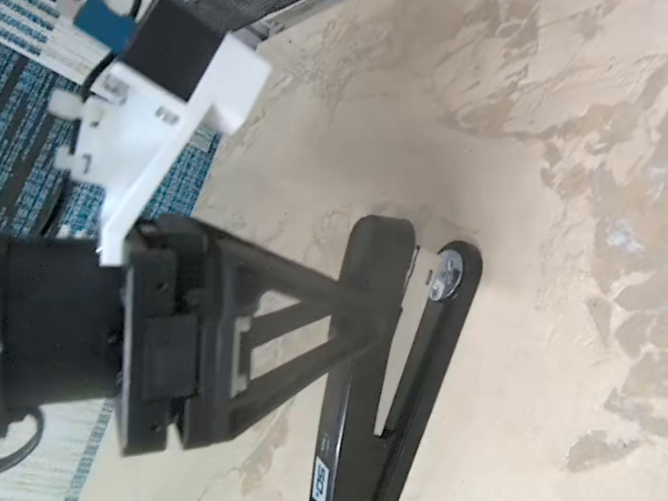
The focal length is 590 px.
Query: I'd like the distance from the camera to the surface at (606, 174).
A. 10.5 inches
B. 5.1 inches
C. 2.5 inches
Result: A
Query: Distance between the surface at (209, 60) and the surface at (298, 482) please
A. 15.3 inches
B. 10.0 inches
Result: B
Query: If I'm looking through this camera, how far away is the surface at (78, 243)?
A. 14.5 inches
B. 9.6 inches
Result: B
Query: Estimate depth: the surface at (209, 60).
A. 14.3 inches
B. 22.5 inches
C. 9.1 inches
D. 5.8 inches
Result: C
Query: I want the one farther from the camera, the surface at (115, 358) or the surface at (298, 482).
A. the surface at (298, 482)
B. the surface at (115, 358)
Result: A
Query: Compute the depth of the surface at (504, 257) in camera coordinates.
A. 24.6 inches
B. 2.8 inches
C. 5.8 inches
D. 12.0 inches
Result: D
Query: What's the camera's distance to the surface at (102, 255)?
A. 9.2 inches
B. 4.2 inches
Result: A
